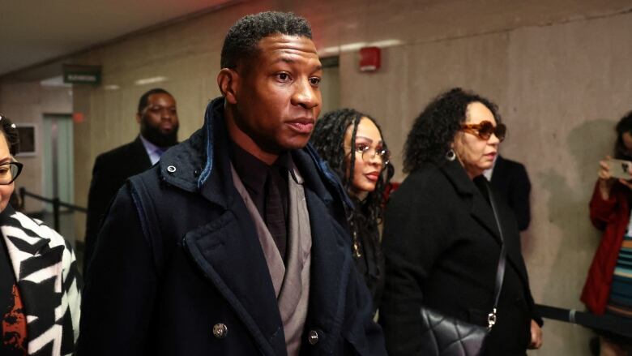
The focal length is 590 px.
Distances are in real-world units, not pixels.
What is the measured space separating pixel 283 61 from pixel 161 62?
7.55 metres

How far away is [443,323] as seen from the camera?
2410mm

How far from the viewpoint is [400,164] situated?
209 inches

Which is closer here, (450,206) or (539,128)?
(450,206)

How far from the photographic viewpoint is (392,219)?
8.41 feet

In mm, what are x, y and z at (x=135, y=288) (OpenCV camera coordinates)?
(-391, 239, 1273)

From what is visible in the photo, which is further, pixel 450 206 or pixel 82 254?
pixel 82 254

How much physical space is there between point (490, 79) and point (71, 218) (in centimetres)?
1179

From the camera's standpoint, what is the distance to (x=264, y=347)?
1312 mm

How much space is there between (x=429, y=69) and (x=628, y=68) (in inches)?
62.1

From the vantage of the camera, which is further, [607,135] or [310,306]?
[607,135]

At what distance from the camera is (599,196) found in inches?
149

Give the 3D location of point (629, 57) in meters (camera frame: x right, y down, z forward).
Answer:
(2.06, -0.79, 3.84)

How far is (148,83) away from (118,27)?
34.8 inches

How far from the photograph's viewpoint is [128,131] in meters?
9.55

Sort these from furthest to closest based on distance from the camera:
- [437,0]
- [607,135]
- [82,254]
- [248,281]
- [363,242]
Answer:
1. [82,254]
2. [437,0]
3. [607,135]
4. [363,242]
5. [248,281]

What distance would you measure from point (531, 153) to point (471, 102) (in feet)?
5.97

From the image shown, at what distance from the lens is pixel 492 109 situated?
2.89 m

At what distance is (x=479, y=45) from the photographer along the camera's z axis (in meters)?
4.62

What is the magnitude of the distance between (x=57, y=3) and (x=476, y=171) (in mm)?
5696

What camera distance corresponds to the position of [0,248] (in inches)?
73.1

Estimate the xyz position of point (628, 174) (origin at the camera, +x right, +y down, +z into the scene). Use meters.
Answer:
(1.86, -0.02, 3.49)

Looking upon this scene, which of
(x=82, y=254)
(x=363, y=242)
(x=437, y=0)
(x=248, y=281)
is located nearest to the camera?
(x=248, y=281)
